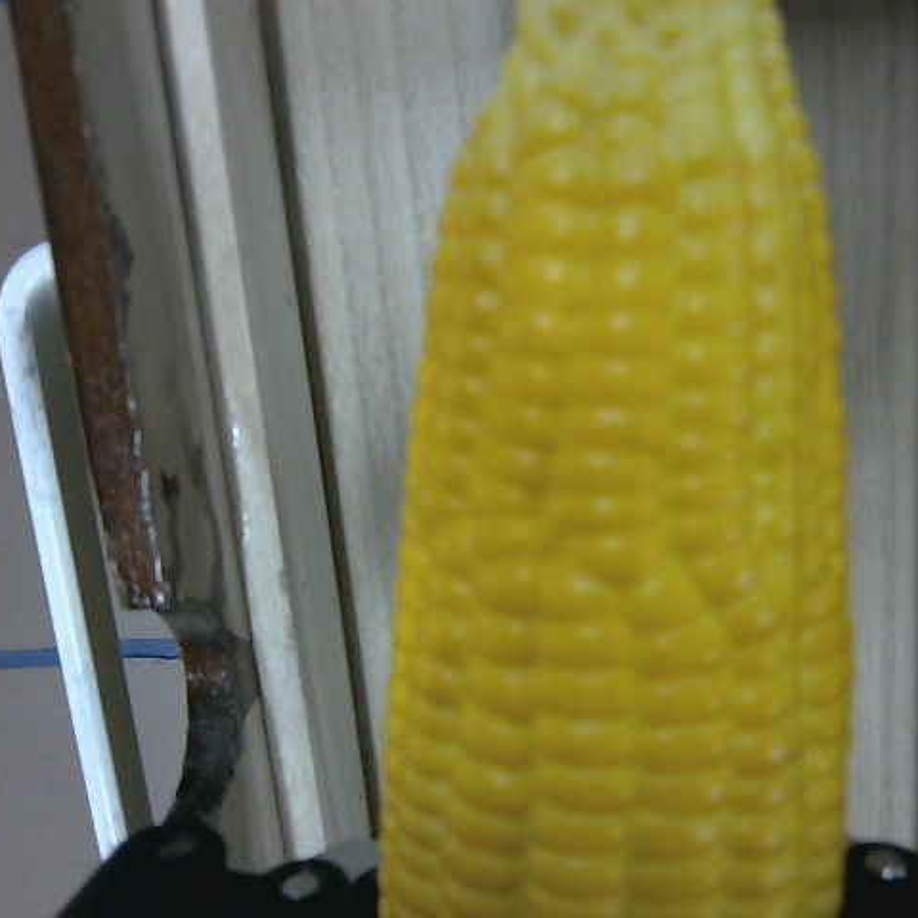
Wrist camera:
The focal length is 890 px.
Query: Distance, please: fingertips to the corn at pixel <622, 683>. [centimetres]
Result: The distance separating the corn at pixel <622, 683> from the fingertips is 9.1 cm.
